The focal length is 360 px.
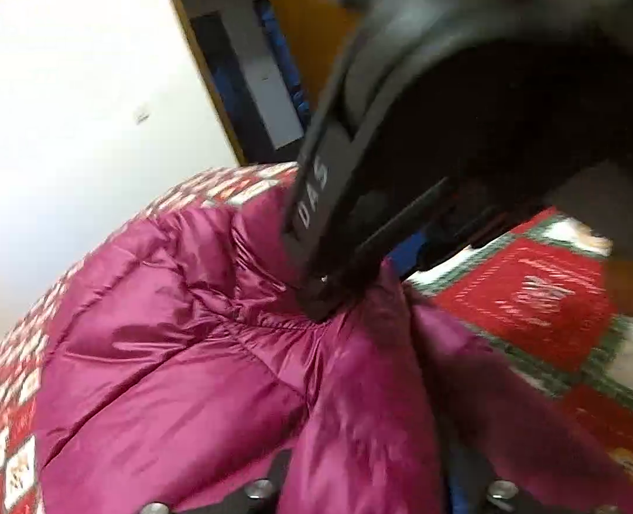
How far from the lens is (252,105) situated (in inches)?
147.17

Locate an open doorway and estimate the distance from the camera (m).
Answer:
(252,65), 3.690 m

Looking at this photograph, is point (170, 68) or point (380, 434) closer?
point (380, 434)

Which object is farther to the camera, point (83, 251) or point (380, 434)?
point (83, 251)

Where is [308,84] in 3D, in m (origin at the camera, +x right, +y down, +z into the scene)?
(-0.116, -1.427, 2.736)

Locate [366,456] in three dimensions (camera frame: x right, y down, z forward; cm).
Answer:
(1.1, 4.7, 7.6)

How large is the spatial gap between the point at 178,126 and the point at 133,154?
327mm

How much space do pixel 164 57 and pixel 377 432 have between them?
8.105 feet

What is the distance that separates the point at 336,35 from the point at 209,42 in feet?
6.251

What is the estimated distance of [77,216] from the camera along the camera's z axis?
5.880 feet

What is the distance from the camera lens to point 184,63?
197.8 cm

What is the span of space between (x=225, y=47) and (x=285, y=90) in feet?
2.987

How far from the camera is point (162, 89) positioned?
6.390 feet

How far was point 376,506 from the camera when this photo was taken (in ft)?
0.208

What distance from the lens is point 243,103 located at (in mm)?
3673

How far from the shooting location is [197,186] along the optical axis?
94.6 cm

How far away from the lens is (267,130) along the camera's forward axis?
12.770 ft
